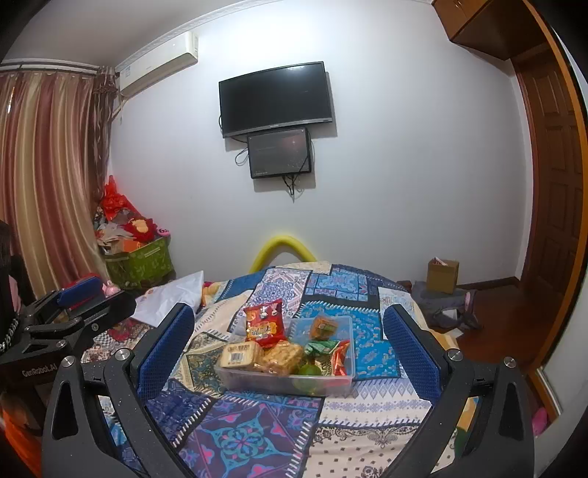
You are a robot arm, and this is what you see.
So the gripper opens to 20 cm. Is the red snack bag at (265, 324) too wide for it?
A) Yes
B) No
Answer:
B
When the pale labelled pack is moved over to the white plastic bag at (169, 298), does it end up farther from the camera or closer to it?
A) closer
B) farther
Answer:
B
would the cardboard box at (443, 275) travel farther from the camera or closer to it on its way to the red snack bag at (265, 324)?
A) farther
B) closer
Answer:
B
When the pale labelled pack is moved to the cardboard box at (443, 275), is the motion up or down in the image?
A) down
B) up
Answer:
B
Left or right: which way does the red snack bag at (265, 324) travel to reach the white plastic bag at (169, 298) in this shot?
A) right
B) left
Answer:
B
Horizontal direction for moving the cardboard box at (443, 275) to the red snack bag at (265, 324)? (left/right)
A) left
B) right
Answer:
A
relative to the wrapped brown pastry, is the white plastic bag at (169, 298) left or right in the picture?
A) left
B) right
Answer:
A
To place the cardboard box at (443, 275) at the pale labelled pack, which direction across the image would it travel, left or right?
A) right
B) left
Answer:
B
